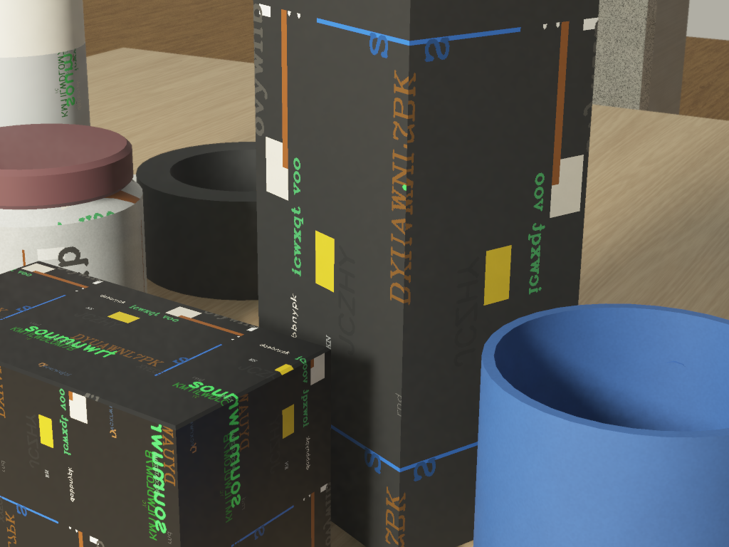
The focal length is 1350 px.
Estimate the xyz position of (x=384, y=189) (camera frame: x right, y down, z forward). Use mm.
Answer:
(6, -24, 382)

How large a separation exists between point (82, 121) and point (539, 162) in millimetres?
252

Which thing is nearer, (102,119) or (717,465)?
(717,465)

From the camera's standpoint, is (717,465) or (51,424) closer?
(717,465)

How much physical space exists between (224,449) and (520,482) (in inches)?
3.18

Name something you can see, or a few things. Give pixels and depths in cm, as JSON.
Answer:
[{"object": "mug", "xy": [596, 464], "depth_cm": 30.1}]

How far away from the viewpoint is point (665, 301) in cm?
63.5

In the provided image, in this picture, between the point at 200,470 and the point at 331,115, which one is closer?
the point at 200,470

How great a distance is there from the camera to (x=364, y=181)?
15.32 inches

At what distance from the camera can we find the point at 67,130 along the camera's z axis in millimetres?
538

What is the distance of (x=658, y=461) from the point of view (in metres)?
0.297

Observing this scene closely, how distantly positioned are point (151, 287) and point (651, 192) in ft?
1.049

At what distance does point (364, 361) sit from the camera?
1.337 ft

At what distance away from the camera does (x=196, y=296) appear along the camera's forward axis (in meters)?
0.634

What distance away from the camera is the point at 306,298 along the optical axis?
0.427 meters

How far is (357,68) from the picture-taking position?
0.381m

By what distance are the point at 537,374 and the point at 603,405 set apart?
0.080 ft

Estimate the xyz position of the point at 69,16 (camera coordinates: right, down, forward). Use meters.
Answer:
(-0.122, -0.106, 0.561)
